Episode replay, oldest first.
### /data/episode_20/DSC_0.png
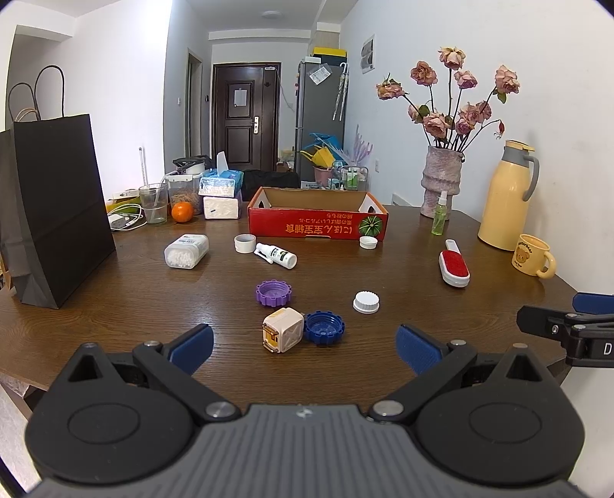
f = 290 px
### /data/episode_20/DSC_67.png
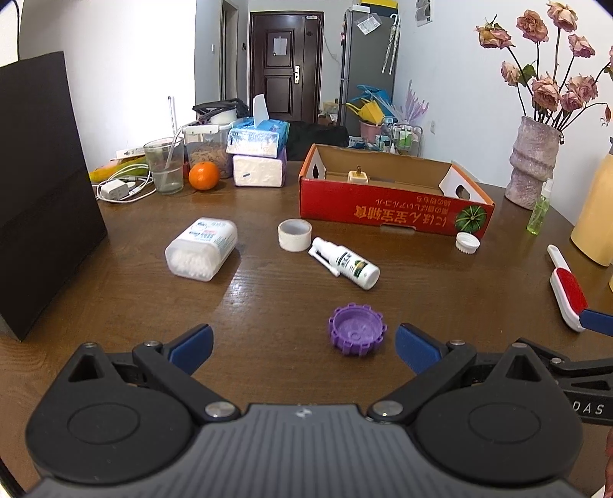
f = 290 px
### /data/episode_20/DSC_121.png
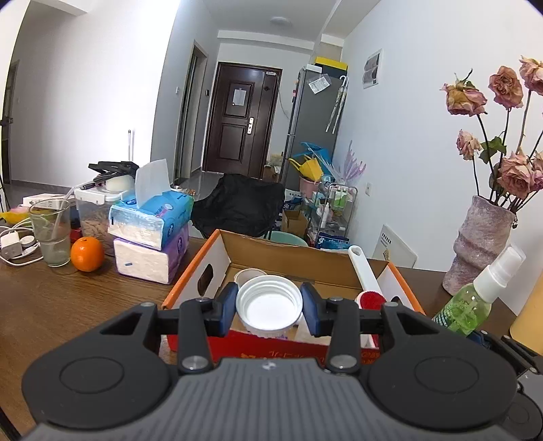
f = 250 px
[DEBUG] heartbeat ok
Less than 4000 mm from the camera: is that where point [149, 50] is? Yes.
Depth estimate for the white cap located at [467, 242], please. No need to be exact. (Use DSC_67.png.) 396 mm.
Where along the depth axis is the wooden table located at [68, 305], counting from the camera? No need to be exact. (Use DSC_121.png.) 266 mm.
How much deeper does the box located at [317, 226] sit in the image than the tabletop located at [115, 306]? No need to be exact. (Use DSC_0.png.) 269 mm.
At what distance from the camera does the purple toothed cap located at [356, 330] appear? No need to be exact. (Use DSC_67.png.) 262 mm.
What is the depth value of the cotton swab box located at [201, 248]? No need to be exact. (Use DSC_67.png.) 309 mm.
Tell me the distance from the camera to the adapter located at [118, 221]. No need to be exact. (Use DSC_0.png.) 670 mm.
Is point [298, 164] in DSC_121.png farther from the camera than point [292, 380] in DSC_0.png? Yes.
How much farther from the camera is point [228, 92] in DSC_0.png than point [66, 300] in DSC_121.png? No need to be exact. 3917 mm.
